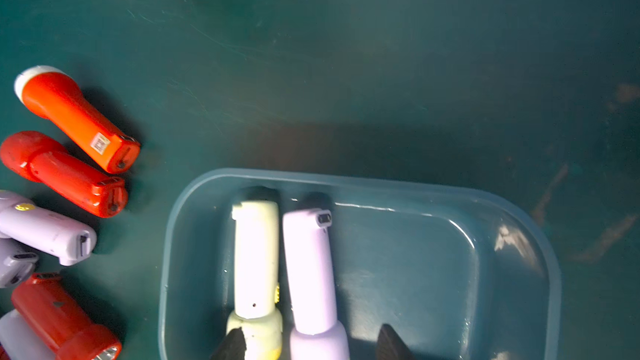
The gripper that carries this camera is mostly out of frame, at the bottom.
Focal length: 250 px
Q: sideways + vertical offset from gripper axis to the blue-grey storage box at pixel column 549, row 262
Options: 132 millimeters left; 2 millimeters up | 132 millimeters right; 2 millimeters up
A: 132 millimeters right; 2 millimeters up
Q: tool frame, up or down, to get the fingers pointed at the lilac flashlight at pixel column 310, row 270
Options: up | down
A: down
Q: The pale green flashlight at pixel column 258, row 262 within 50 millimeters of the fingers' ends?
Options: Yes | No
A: No
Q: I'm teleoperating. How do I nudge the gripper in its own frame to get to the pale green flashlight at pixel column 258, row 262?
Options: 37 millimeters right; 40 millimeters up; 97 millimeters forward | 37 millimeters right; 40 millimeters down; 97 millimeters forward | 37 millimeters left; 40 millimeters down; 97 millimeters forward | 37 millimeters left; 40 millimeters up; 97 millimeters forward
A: 37 millimeters left; 40 millimeters down; 97 millimeters forward
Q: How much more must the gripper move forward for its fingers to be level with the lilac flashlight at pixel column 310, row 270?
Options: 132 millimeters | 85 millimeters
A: 85 millimeters
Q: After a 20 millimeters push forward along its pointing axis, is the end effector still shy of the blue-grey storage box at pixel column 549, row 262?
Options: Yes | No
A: Yes
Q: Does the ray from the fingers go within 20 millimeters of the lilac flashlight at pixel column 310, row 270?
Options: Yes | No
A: No
